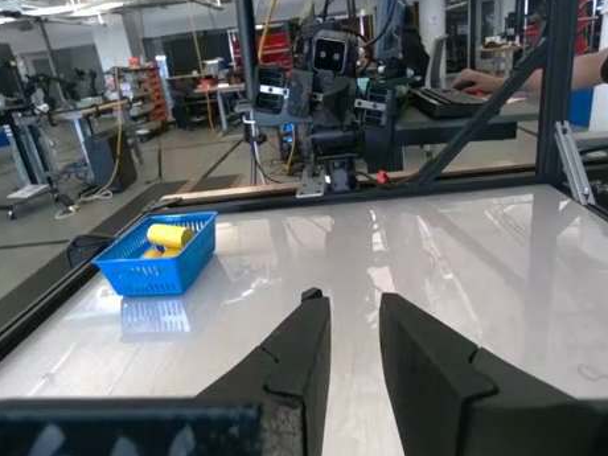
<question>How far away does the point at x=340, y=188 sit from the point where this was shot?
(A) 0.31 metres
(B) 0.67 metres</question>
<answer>B</answer>
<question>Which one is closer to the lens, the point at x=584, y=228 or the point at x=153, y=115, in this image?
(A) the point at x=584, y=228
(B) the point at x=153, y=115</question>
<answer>A</answer>
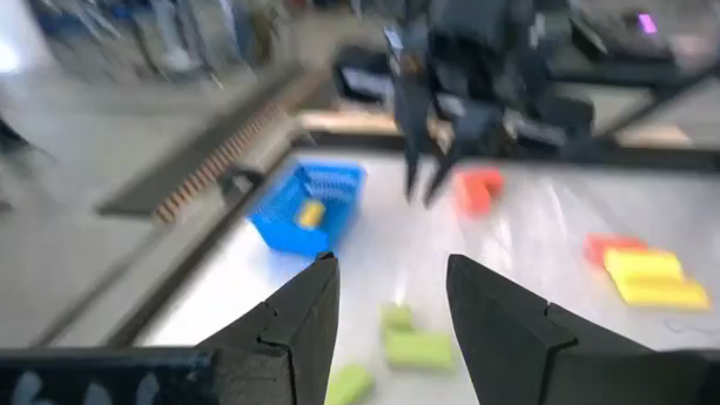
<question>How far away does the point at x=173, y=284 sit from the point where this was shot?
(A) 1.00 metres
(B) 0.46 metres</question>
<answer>B</answer>
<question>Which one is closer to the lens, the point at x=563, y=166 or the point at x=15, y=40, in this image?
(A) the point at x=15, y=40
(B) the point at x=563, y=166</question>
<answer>B</answer>
